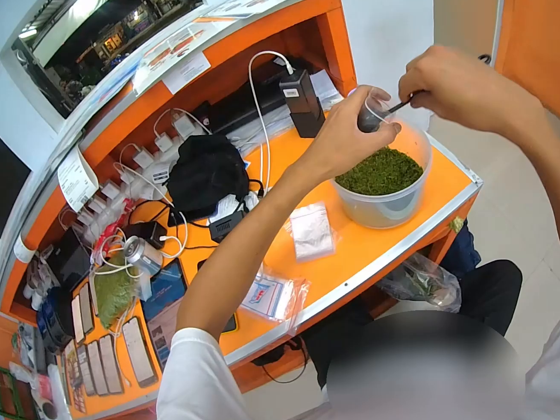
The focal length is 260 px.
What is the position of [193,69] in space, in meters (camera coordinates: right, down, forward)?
(-0.176, -0.257, 0.423)

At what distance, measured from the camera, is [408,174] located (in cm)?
42.2

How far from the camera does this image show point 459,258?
777mm

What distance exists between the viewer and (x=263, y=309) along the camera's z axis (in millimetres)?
437

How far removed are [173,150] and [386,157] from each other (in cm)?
58.2

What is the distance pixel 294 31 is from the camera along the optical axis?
694 millimetres

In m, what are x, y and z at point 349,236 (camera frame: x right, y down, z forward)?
(0.123, 0.047, 0.455)

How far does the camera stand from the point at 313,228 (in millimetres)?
484

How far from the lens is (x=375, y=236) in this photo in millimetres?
443

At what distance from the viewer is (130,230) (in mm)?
607

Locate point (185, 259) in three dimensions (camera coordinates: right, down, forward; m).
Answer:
(-0.222, 0.112, 0.575)

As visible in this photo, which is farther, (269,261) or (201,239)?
(201,239)

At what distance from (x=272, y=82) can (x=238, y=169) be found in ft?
0.832

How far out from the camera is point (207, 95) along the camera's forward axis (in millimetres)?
742

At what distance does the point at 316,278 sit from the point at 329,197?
0.155 m

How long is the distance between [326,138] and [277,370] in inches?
42.06

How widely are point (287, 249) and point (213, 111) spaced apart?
39.39 inches

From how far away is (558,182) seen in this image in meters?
0.135

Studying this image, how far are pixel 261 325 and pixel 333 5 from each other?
25.31 inches
